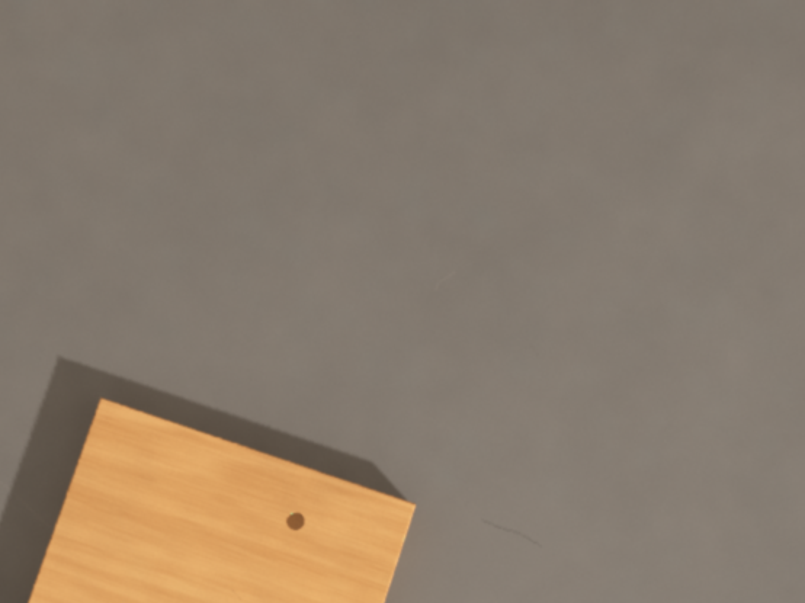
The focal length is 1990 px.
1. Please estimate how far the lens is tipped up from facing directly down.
12°
